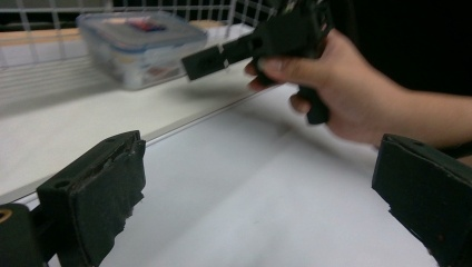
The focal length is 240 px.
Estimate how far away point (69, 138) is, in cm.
18.6
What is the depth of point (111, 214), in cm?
6.9
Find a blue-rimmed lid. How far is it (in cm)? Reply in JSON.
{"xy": [136, 31], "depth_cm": 25.0}
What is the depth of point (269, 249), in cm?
16.9
